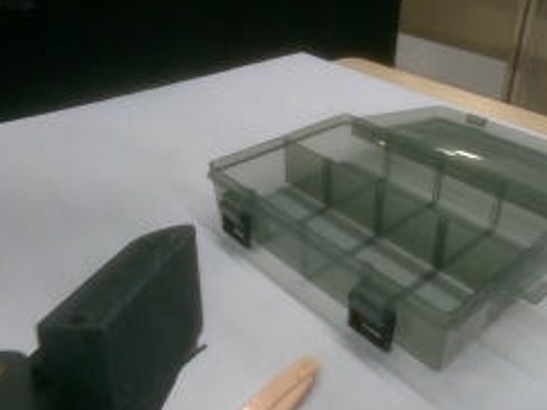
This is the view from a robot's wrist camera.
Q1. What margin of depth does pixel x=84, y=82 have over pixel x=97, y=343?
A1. 744 mm

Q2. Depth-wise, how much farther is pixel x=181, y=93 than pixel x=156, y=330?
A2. 496 mm

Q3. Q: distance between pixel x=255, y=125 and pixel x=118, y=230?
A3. 193 mm

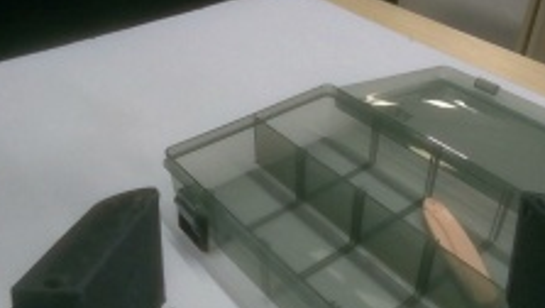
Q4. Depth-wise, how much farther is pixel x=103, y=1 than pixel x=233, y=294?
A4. 540 mm

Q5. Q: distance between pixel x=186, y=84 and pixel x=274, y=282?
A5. 254 mm

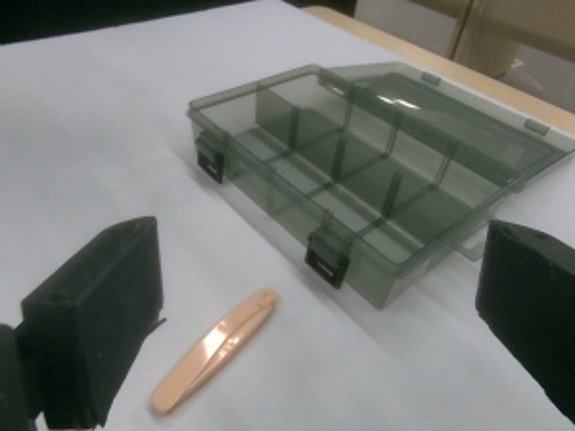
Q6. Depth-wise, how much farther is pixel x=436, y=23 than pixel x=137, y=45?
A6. 1651 mm

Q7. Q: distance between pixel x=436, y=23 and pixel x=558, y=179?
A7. 2086 mm

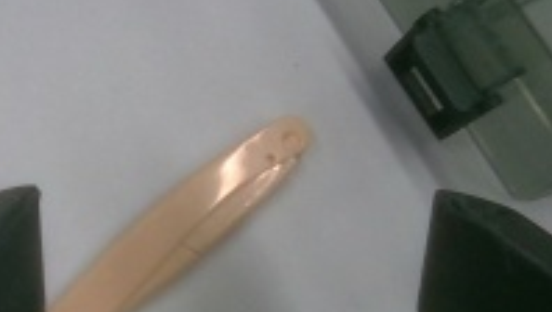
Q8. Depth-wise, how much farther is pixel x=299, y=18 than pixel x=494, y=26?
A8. 32 mm

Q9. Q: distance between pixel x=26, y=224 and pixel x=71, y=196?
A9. 62 mm

